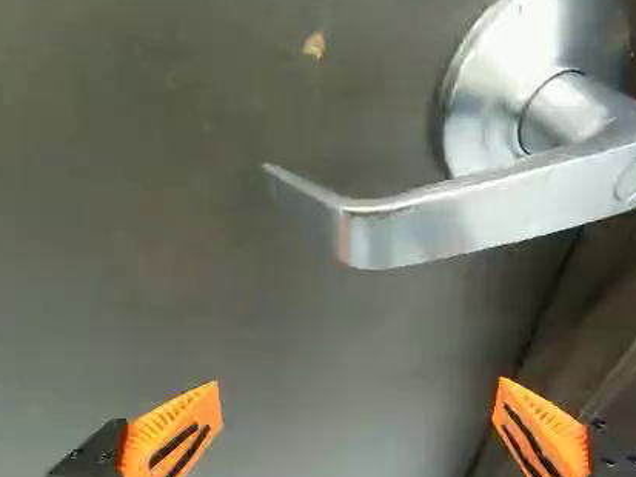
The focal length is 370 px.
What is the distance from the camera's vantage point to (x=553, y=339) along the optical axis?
0.250 m

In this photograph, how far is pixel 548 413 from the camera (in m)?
0.129

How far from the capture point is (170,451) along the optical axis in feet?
0.452

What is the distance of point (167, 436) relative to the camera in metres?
0.136

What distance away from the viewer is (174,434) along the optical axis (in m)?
0.141

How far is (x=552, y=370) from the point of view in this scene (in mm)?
255

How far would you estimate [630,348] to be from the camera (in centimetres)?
18.6

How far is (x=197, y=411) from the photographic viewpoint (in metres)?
0.155
